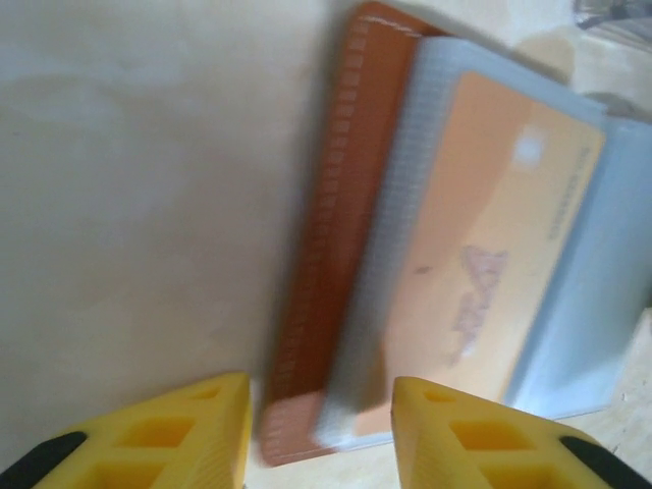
Question: In the wrist camera, up or down from the end effector centerline, how far is the orange-tan card at 479,234?
Answer: Looks like 0.033 m up.

Question: Side of the orange-tan card at 479,234 with respect to the end effector: left or right?
Answer: Right, no doubt.

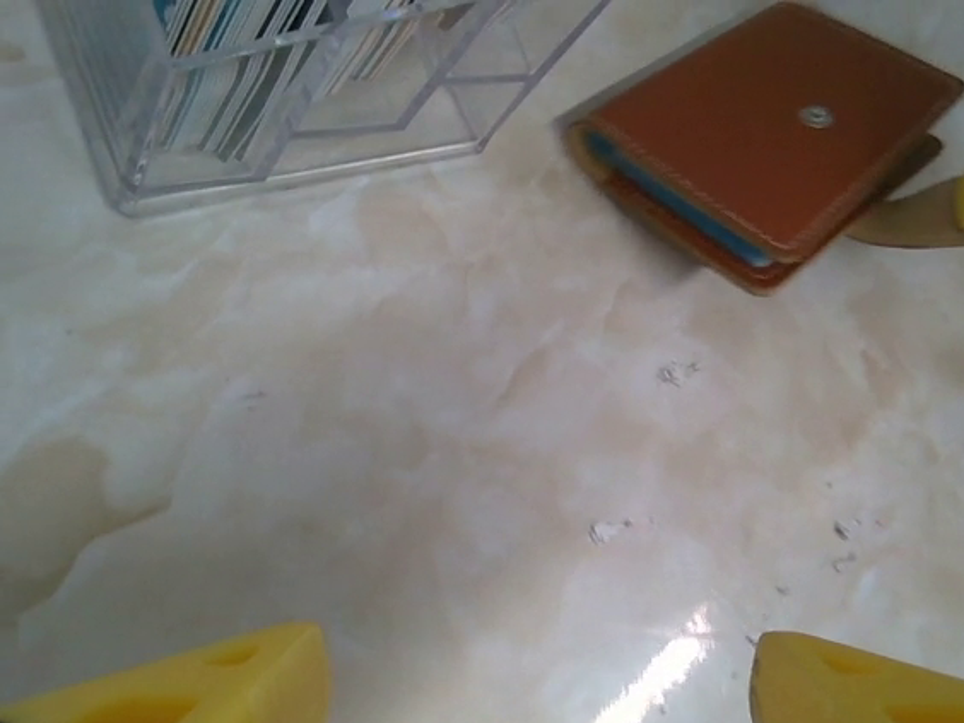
Question: In the wrist camera, up or down from the end effector centerline, how far is the card holder at 770,137?
Answer: Looks like 0.060 m up.

Question: Side of the credit cards at 238,38 with respect to the end effector: left or right?
Answer: Left, no doubt.

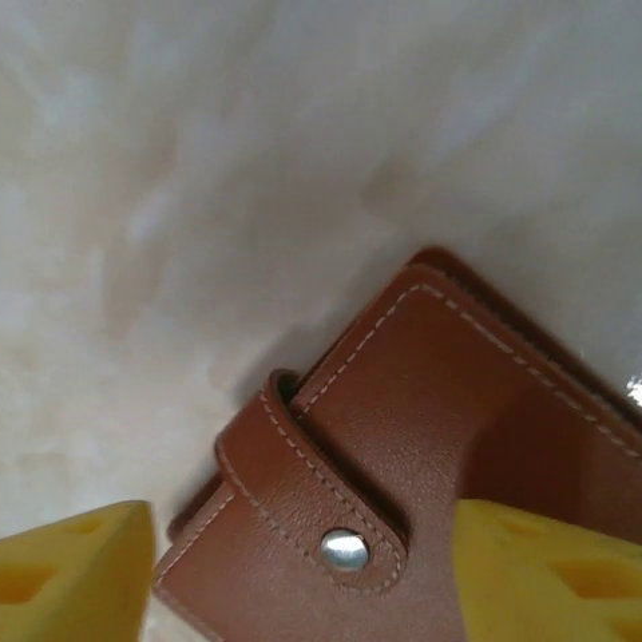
Question: In the wrist camera, up or down from the end effector centerline, how far is the small metal snap at 343,549?
Answer: Looks like 0.012 m down.

Question: Side of the holder at 435,442 with respect to the end effector: left or right?
Answer: Right, no doubt.

